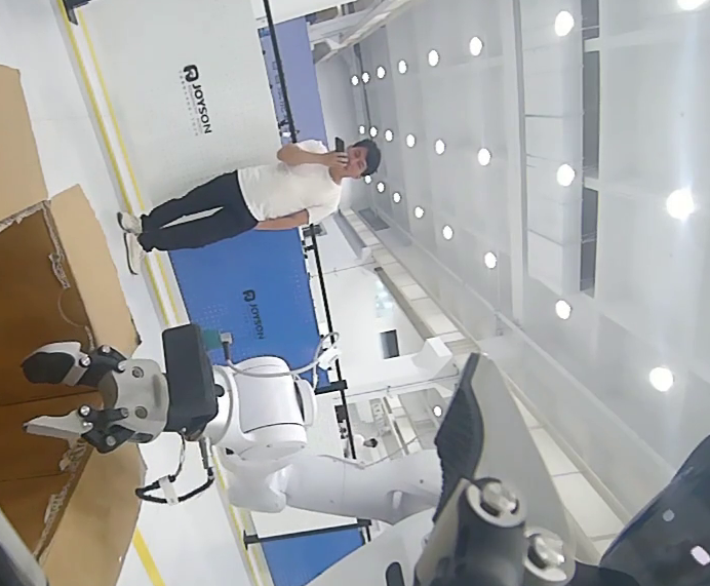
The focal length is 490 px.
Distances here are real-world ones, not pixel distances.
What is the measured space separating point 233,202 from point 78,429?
280.0 cm

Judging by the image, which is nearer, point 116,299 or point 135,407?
point 135,407

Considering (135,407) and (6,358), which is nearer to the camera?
(135,407)

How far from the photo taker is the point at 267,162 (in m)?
3.036

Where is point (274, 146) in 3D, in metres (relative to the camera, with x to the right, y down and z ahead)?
(-0.479, -0.881, 3.007)

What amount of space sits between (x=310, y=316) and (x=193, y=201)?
1109 millimetres

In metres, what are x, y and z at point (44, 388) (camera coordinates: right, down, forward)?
(-0.356, 0.108, 0.502)

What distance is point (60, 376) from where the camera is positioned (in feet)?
1.187

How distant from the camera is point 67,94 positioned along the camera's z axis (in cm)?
232.9

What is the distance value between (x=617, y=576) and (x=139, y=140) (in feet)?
10.057

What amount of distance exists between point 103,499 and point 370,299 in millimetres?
6706

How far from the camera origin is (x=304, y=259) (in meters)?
3.288

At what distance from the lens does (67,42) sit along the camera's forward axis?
8.154 feet

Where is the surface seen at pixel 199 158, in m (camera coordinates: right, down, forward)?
(-0.939, -0.834, 2.973)

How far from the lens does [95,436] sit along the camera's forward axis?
364 mm

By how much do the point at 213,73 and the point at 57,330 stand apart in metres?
2.693

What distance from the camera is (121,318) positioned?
1.920ft

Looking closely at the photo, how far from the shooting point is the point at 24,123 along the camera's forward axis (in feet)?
1.317

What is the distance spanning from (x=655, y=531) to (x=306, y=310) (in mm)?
2952

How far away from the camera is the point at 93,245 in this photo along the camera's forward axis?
1.772ft
